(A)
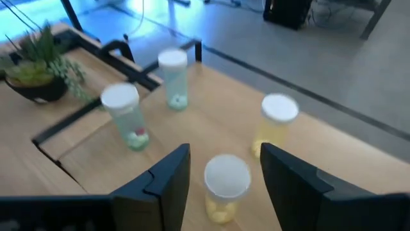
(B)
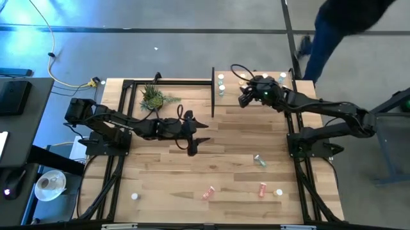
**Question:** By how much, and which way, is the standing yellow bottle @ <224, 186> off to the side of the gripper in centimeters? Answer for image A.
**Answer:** Probably 0.3 cm to the left.

